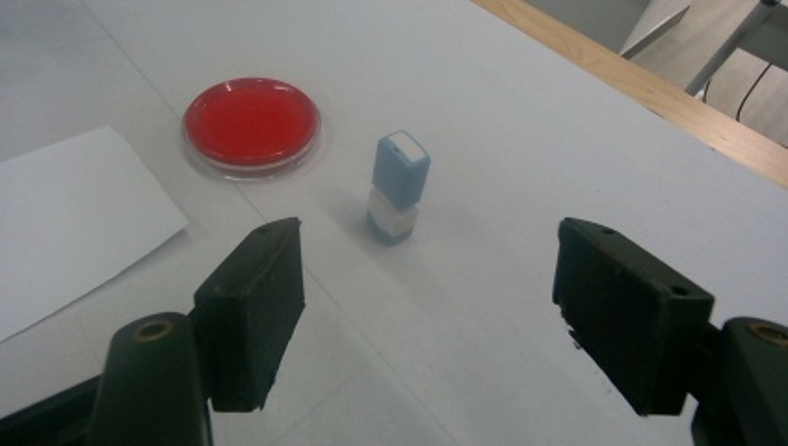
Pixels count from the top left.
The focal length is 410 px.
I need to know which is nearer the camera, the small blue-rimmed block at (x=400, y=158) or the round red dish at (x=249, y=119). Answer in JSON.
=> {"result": "small blue-rimmed block"}
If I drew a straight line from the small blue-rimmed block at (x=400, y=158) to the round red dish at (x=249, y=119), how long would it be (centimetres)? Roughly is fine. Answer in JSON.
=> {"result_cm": 12}
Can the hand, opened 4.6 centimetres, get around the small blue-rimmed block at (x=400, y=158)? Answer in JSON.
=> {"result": true}
